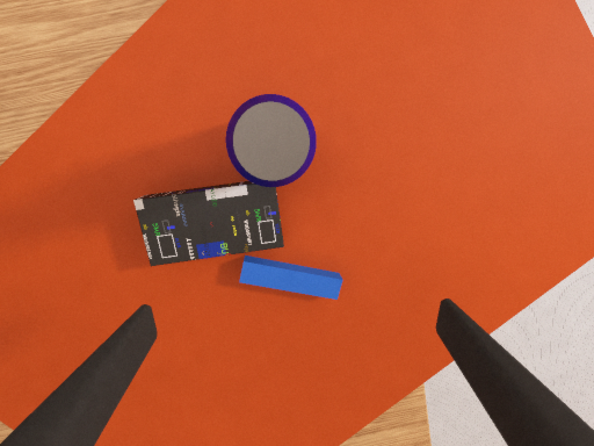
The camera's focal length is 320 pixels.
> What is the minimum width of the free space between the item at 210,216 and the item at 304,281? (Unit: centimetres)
1
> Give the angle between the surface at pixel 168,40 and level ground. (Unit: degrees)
0
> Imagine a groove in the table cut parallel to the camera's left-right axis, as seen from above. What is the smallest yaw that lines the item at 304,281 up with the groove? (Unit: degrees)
13
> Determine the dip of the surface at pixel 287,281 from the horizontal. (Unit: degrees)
0
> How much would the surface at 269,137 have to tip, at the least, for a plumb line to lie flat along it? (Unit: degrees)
90
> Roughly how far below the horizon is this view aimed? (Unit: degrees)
75
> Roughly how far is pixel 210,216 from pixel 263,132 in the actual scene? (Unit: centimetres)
14
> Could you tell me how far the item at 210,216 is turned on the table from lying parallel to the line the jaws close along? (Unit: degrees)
6
